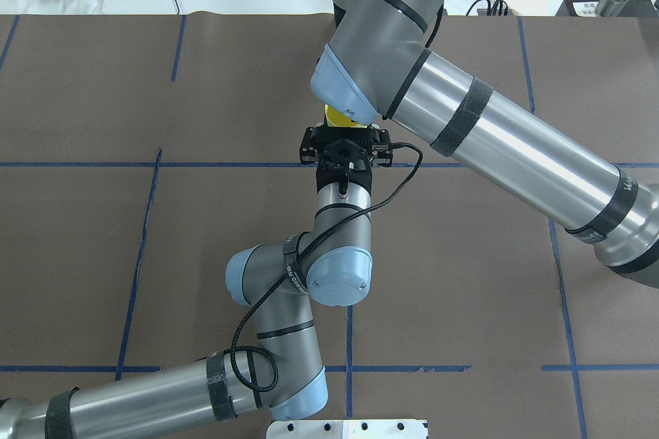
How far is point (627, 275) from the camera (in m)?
0.429
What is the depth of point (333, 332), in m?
0.780
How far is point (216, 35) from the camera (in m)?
1.020
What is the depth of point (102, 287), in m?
0.800
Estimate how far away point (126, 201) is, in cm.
86.2
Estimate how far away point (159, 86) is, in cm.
97.1
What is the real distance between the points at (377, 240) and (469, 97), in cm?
47.8
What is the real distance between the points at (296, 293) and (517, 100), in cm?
69.2
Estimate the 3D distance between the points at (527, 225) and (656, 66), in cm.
51.6
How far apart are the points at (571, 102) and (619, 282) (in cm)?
40.7
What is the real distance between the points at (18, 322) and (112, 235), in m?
0.214
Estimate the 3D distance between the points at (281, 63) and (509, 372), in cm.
79.8
